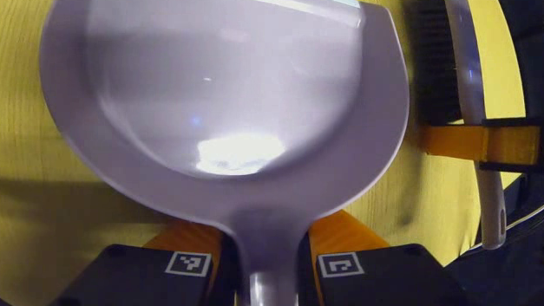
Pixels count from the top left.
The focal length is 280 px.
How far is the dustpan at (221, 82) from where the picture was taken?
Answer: About 0.151 m.
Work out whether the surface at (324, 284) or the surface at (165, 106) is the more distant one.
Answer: The surface at (165, 106) is farther.
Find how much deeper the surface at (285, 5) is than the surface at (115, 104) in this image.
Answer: 0.022 m, approximately.
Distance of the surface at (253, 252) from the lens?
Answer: It's about 0.111 m away.
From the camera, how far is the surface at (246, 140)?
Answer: Its depth is about 0.156 m.
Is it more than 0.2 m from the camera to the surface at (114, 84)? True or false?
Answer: False
